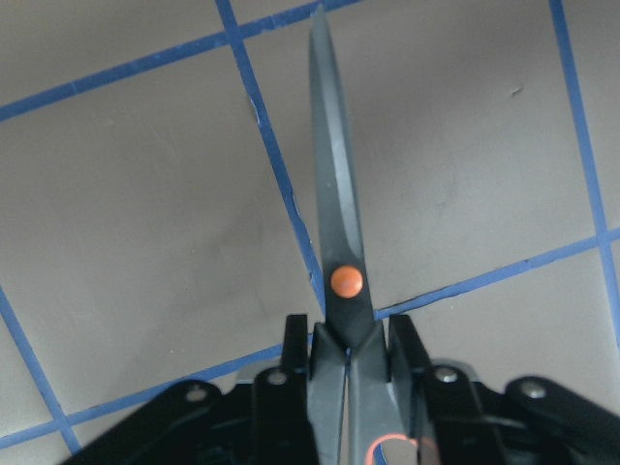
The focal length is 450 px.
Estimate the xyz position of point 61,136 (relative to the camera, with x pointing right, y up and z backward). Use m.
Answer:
(-0.183, 0.068, -0.323)

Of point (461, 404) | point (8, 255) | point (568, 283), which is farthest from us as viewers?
point (568, 283)

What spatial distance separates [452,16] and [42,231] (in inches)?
13.38

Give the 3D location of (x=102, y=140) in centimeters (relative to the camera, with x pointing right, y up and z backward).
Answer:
(-15.5, 6.5, -32.6)

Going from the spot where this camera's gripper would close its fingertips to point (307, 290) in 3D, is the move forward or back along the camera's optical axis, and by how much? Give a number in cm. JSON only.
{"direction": "forward", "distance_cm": 19.9}

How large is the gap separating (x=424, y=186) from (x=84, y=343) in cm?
29.1

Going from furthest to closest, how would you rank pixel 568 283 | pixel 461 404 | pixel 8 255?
pixel 568 283, pixel 8 255, pixel 461 404

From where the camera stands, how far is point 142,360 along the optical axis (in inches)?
14.15

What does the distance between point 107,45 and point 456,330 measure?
34.2cm

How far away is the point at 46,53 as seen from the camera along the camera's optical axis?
31.2 cm

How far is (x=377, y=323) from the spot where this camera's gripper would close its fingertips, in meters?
0.019

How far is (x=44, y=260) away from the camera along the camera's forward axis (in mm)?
338

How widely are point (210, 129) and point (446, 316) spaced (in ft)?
0.777

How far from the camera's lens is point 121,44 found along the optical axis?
315mm

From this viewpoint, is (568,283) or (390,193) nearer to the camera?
(390,193)

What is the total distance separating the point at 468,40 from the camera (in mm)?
333

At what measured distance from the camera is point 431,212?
0.355m

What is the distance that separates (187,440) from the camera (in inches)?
3.80

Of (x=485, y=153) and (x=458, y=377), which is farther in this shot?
(x=485, y=153)

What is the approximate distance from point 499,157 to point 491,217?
4.7cm

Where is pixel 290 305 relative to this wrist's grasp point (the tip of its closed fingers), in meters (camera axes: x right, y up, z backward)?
(-0.033, -0.020, -0.200)

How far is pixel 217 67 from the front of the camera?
32.3 centimetres

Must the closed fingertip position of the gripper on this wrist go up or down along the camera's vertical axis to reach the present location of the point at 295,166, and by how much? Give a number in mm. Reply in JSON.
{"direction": "up", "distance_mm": 87}

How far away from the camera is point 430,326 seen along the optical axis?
0.373m

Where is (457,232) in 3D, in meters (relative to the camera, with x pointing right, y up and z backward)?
(0.111, -0.001, -0.360)

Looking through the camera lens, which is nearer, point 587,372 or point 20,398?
point 20,398

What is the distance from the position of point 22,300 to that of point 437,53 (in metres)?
0.362
